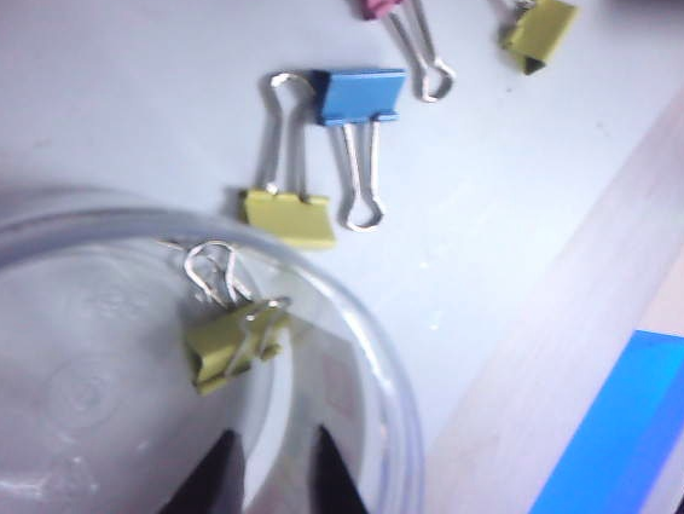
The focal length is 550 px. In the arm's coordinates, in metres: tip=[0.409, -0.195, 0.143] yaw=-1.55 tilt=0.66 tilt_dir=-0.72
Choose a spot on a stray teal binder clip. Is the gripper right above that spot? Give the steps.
Stray teal binder clip: at (359, 97)
Spot straight below the gripper: (208, 370)
Gap right in the image ≈ 0.043 m
Gap up in the image ≈ 0.073 m
Image right, in the arm's axes = (cos(yaw), sin(yaw)) = (cos(-1.55), sin(-1.55)) = (0.021, -1.000)
Image up, in the arm's axes = (-sin(yaw), cos(yaw)) = (1.000, 0.021)
Move = gap right × image right + gap up × image up = 0.043 × (0.021, -1.000) + 0.073 × (1.000, 0.021) = (0.074, -0.041) m
Goal = tip + move = (0.409, -0.195) + (0.074, -0.041) = (0.483, -0.236) m
Length of the move = √(0.074² + (-0.041)²) = 0.085 m
Lined up (within 0.02 m)? 0.085 ≥ 0.02, so no
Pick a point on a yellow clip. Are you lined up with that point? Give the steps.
Yellow clip: at (535, 35)
Spot straight below the gripper: (208, 370)
Gap right in the image ≈ 0.113 m
Gap up in the image ≈ 0.102 m
Image right, in the arm's axes = (cos(yaw), sin(yaw)) = (cos(-1.55), sin(-1.55)) = (0.021, -1.000)
Image up, in the arm's axes = (-sin(yaw), cos(yaw)) = (1.000, 0.021)
Move = gap right × image right + gap up × image up = 0.113 × (0.021, -1.000) + 0.102 × (1.000, 0.021) = (0.104, -0.111) m
Goal = tip + move = (0.409, -0.195) + (0.104, -0.111) = (0.513, -0.306) m
Length of the move = √(0.104² + (-0.111)²) = 0.152 m
Lined up (within 0.02 m)? 0.152 ≥ 0.02, so no
